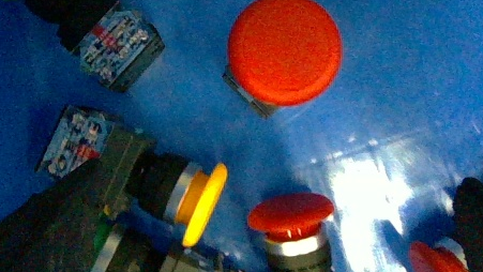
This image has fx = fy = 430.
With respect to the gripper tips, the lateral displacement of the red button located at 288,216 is 1.1 centimeters right.
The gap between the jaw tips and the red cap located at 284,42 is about 5.1 centimeters.
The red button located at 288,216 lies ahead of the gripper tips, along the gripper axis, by 4.6 centimeters.
